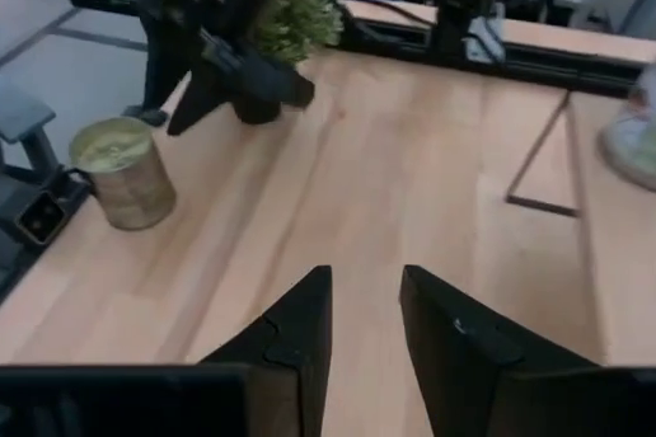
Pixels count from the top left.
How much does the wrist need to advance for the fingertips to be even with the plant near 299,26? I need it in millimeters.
The plant near 299,26 lies ahead of the gripper tips, along the gripper axis, by 360 mm.

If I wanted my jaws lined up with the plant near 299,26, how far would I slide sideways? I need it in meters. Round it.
To line the gripper up with the plant near 299,26, it needs to move 0.04 m to the left.

